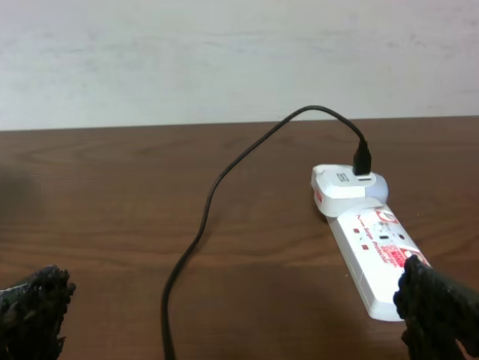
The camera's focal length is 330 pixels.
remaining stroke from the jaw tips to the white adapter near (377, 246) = 177 millimetres
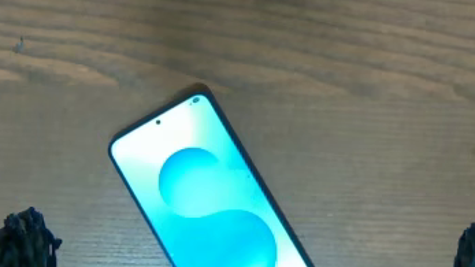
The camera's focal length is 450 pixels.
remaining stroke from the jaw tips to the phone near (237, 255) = 138 millimetres
